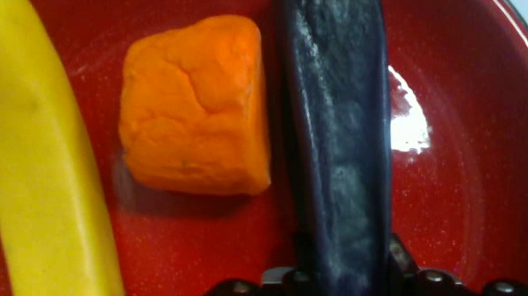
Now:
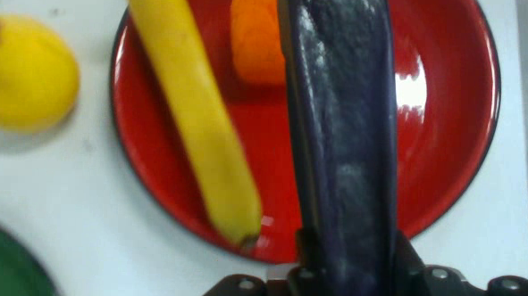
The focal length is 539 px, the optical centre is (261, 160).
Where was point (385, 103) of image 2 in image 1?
moved
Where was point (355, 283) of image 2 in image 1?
moved
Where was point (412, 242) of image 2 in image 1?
out of view
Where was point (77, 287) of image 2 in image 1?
out of view
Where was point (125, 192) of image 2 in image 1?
out of view
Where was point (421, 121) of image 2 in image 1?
hidden
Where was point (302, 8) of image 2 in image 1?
moved
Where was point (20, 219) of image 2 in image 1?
out of view
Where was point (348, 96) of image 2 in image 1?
moved
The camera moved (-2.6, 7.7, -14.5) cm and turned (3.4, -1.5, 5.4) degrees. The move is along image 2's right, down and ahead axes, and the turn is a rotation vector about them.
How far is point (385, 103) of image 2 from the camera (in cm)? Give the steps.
Match in image 1: it moved, so can't triangulate
Depth by eye ≈ 15.4 cm
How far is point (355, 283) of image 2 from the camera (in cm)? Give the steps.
Match in image 1: it moved, so can't triangulate
Depth by eye ≈ 15.9 cm
